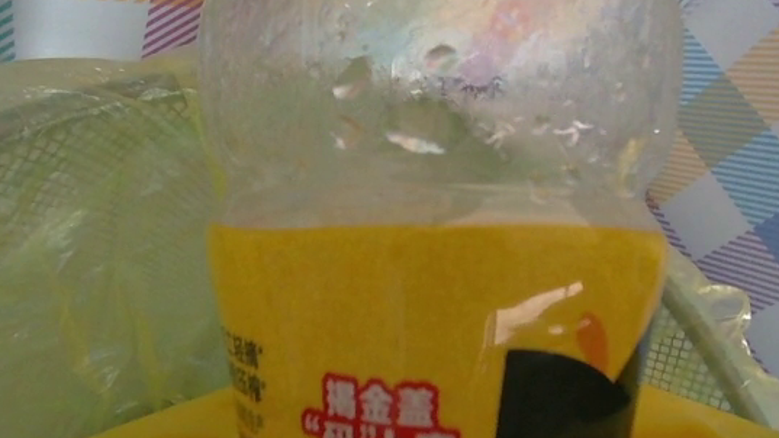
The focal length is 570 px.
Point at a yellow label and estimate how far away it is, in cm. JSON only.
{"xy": [402, 354], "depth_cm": 4.9}
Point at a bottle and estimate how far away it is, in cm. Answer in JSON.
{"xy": [441, 71], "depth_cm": 7.7}
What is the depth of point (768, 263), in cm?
68.1
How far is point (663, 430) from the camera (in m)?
0.070
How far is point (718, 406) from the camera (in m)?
0.192
